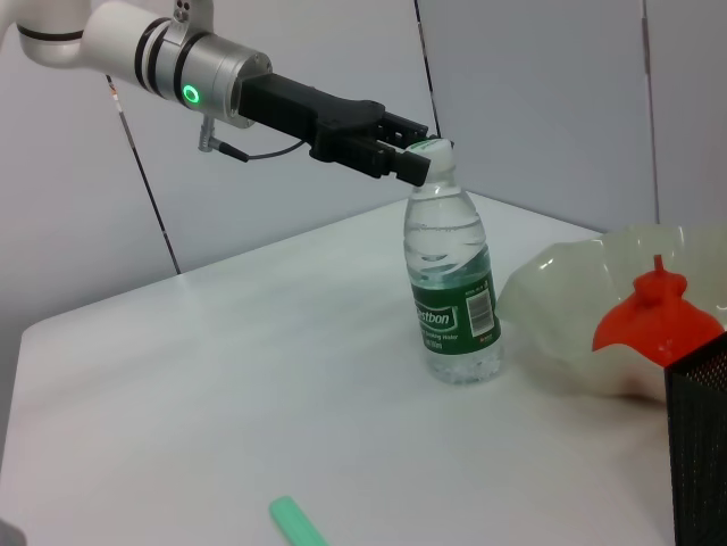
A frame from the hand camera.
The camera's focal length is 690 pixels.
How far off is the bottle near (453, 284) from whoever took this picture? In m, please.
0.475 metres
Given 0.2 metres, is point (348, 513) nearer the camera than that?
no
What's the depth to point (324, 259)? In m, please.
0.826 metres
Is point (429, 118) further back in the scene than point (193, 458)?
yes
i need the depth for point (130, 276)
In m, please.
0.892 metres
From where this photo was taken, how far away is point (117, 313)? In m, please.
0.806 metres
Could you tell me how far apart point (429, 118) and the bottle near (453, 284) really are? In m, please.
0.530 metres
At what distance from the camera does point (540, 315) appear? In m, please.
0.524 metres
